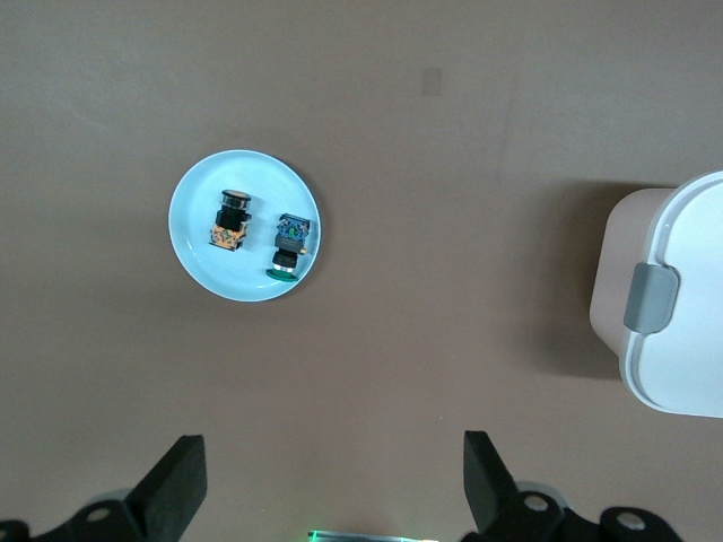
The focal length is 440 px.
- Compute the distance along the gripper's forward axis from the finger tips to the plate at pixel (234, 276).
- 39.7 cm
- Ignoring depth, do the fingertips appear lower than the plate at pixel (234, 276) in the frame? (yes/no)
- yes
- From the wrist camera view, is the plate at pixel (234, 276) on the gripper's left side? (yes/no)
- yes
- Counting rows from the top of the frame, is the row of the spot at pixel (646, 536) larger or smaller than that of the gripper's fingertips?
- larger
